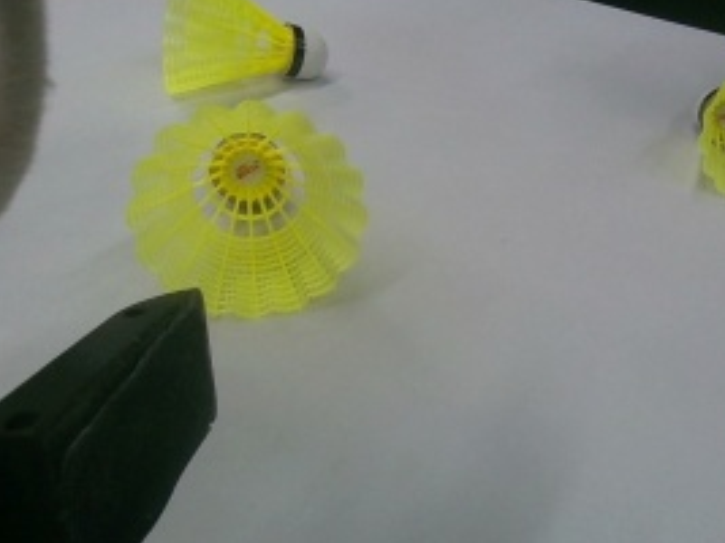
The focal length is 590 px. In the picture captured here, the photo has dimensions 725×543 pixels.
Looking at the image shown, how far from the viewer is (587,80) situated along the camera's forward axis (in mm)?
354

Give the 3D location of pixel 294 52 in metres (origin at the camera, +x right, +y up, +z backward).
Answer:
(-0.034, 0.113, -0.311)

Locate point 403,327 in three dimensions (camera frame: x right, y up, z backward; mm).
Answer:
(13, -18, -186)

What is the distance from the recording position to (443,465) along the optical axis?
14.9 cm

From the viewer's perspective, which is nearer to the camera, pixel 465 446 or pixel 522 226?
pixel 465 446

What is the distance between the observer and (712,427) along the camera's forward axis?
0.16 metres

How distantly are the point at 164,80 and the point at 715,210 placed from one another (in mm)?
278

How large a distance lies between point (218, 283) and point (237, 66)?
155 mm

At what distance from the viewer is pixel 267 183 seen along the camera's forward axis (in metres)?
0.21

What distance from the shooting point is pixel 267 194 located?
0.704 feet

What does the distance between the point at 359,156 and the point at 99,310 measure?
13.0 centimetres

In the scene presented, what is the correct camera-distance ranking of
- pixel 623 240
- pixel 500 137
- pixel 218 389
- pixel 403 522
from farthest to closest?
pixel 500 137
pixel 623 240
pixel 218 389
pixel 403 522

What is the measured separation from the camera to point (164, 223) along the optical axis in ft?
0.59

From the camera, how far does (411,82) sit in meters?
0.34

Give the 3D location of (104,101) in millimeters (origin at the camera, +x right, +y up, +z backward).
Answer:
(-123, 82, -298)

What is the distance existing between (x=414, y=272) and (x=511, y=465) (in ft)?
0.26

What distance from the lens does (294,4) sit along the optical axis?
43.1 cm

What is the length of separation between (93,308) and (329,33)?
10.55 inches

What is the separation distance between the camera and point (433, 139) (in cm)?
28.5

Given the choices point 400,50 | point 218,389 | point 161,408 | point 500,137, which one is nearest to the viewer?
point 161,408

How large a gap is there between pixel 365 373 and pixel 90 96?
219 millimetres

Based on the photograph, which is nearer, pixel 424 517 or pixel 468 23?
pixel 424 517

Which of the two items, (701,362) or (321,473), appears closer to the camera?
(321,473)
